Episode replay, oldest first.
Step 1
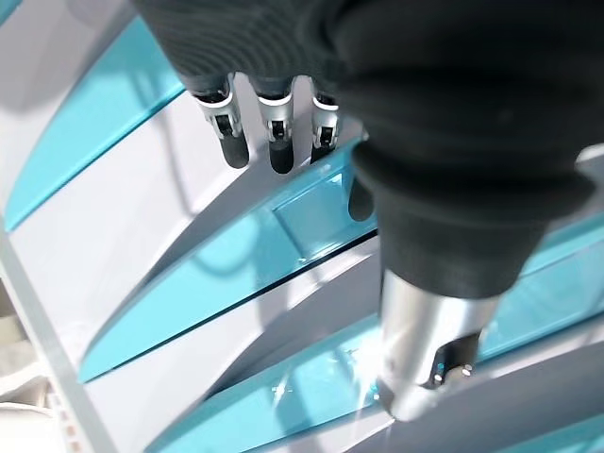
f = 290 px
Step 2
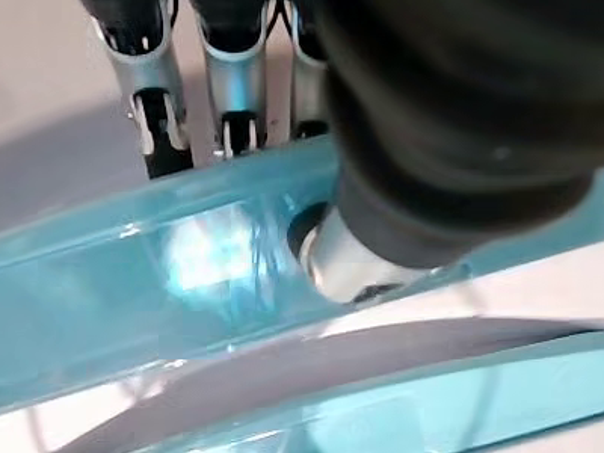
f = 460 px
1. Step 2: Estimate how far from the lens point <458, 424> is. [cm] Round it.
15
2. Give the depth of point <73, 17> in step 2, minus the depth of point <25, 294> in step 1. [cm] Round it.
6
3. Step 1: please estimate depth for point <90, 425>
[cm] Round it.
15
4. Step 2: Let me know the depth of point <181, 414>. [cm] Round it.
17
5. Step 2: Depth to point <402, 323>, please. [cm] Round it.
17
